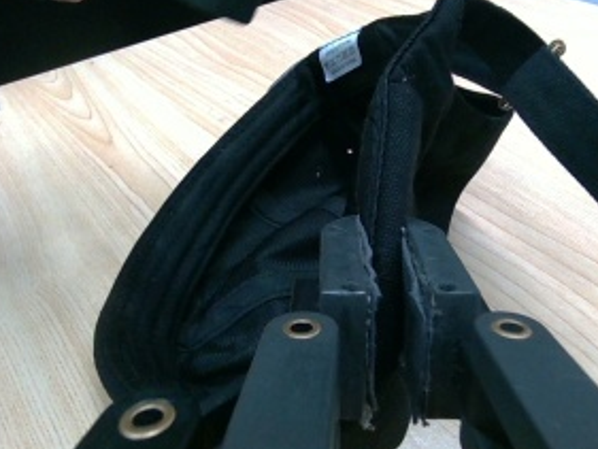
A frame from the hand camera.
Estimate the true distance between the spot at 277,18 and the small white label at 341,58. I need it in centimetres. roughly 27.4 cm
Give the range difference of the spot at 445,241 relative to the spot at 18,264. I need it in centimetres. roughly -15.3 cm
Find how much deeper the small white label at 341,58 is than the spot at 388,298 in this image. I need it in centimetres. roughly 12.9 cm
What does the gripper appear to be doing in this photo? It appears to be gripping or handling a dark fabric item by its edge.
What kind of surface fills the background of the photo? It is a light surface with a wood-grain pattern.
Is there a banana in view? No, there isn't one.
